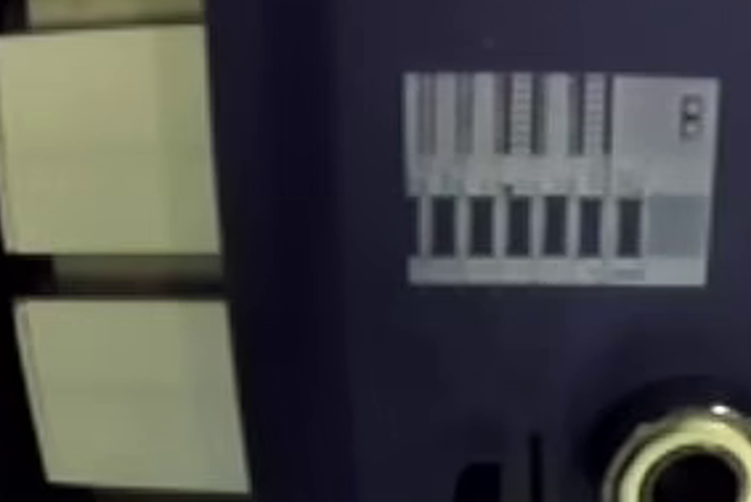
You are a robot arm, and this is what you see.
What's your best estimate of how long the white barcode label is?
49 mm
How wide does the white barcode label measure?
35 mm
Checking: how far is the white barcode label from my camera right now?
160 mm
